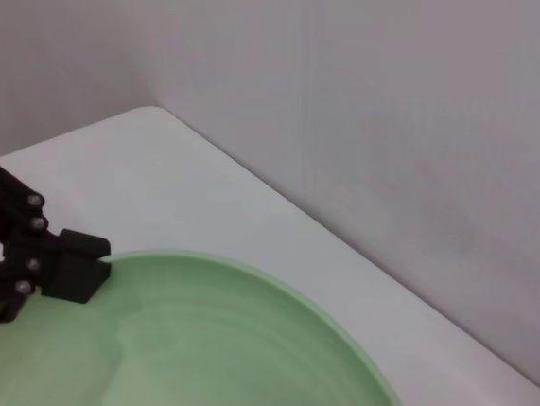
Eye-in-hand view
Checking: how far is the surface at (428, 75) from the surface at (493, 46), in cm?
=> ~4.7 centimeters
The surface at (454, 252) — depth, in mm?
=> ~408 millimeters
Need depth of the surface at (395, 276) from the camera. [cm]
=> ~46.8 centimeters
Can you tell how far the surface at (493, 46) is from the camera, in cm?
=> ~31.7 centimeters
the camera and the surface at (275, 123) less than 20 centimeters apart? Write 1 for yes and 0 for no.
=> 0
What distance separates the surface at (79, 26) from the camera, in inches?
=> ~26.9 inches
